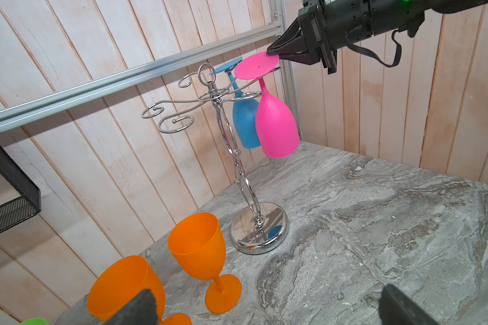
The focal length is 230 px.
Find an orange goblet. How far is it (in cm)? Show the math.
Pixel: (195, 239)
Opposite edges: (184, 219), (237, 301)
Size in pixels = √((237 − 184)² + (301 − 219)²) = 98 px
True size ≈ 18.4 cm
Depth = focal length × true size / size in pixels = 230 × 18.4 / 98 = 43.2 cm
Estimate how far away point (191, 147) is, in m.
0.67
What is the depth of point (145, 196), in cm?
60.6
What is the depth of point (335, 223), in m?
0.53
